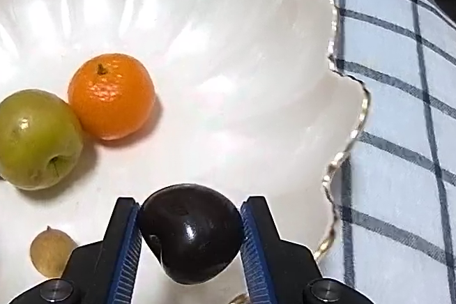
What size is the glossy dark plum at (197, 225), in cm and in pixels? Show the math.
Real size ≈ 2.5 cm
Opposite edges: (154, 254), (233, 203)
Size in the image = √((233 - 154)² + (254 - 203)²) = 94 px
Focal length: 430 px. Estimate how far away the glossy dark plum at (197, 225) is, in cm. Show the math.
Distance = focal length × real size / size in the image = 430 × 2.5 / 94 = 11.4 cm
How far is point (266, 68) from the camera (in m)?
0.229
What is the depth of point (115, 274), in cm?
8.3
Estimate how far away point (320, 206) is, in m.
0.143
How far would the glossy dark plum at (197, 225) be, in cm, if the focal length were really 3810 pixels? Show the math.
Distance = focal length × real size / size in the image = 3810 × 2.5 / 94 = 101.3 cm
